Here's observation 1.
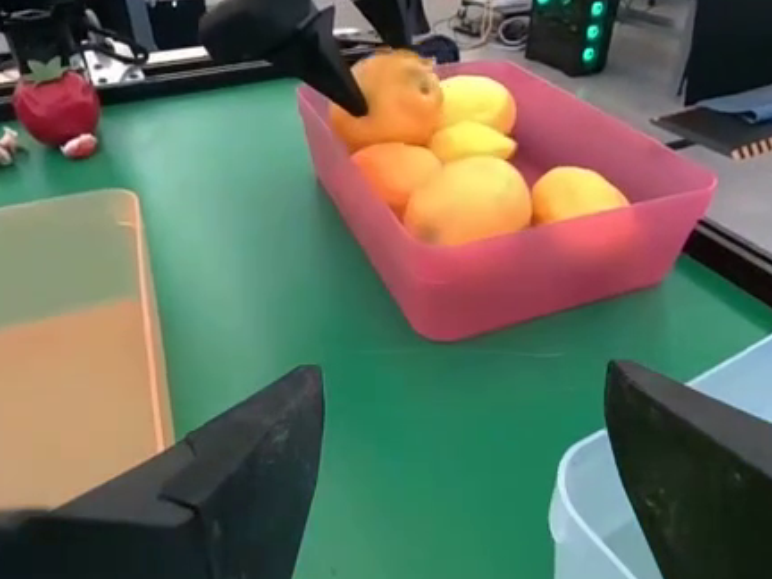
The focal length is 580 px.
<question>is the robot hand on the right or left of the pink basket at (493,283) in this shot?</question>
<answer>Left.</answer>
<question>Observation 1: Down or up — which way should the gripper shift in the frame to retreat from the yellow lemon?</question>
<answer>Down.</answer>
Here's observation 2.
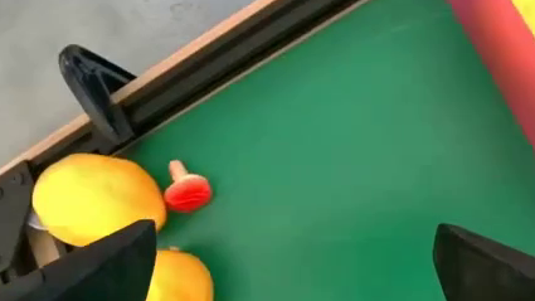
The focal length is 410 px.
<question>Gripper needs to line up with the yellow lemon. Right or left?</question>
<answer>Left.</answer>
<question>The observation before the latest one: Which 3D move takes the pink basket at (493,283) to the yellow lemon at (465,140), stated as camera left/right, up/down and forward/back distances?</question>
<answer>0.1 cm to the left, 10.3 cm up and 12.0 cm forward.</answer>
